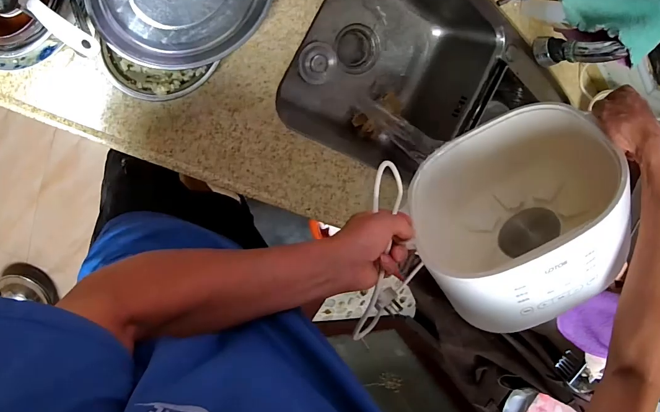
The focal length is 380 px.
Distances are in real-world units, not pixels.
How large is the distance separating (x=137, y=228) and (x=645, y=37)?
2.072ft

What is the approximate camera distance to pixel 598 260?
31.4cm

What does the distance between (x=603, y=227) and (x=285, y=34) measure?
1.444 ft

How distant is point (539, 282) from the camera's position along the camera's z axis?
0.330 meters

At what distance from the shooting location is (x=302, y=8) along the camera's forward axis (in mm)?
461

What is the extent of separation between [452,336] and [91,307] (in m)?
0.813

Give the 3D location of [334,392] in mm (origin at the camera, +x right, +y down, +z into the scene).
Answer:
(7, 155, 290)

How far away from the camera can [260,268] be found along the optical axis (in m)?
0.325

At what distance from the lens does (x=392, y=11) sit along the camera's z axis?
0.740m

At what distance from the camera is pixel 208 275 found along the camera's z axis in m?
0.305

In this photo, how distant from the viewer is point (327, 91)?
2.462 ft

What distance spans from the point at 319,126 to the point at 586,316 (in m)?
0.683

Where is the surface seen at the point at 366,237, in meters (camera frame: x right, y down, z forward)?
(0.036, 0.031, 0.381)

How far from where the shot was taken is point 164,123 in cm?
45.9

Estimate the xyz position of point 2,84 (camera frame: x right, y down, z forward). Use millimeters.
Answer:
(-415, -151, 336)

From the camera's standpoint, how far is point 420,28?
774mm
